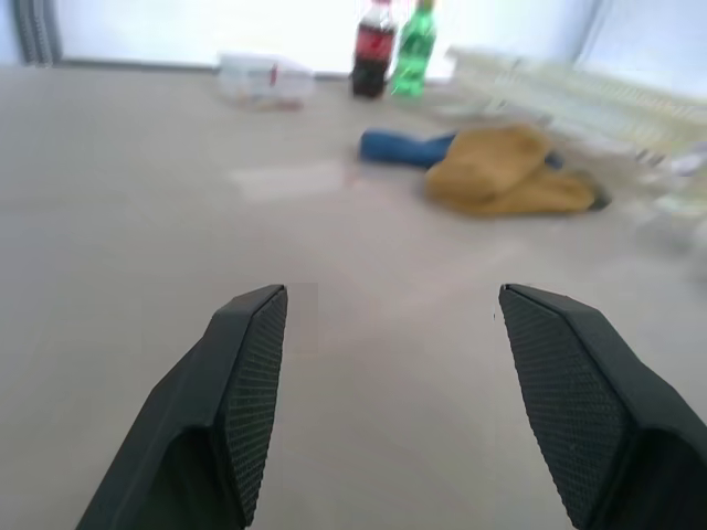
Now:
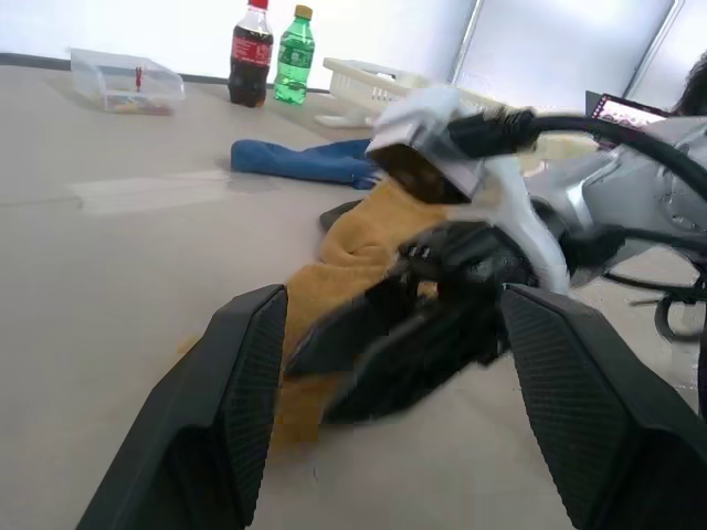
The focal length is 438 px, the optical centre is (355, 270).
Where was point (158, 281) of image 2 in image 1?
[302, 259]
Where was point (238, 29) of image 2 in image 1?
[362, 24]
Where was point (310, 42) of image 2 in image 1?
[431, 31]
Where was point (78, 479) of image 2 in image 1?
hidden
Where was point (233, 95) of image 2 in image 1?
[355, 89]
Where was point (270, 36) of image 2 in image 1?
[391, 31]
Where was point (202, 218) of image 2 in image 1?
[335, 204]
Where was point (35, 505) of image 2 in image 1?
hidden
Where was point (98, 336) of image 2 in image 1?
hidden
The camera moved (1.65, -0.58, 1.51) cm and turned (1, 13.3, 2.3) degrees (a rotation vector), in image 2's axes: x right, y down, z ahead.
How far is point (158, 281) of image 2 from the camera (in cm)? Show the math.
In image 1: (302, 259)
Lens distortion: small
Corrected for the turn = (302, 259) rotated by (-1, -13.3, -2.3) degrees = (194, 271)
Parallax in x = 194 - 158 = 36 px
Pixels from centre = 194 - 355 = -161 px
Depth = (focal length × move right - pixels from centre × move ahead) / parallax = (438 × 1.65 - (-161) × 1.51) / 36 = (722.7 - (-243.11)) / 36 = 965.81 / 36 = 26.8 cm
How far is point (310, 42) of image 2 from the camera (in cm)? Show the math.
In image 1: (431, 31)
Lens distortion: small
Corrected for the turn = (431, 31) rotated by (-1, -13.3, -2.3) degrees = (319, 42)
Parallax in x = 319 - 310 = 9 px, too small to triangulate
Depth by eye ≈ 75.8 cm
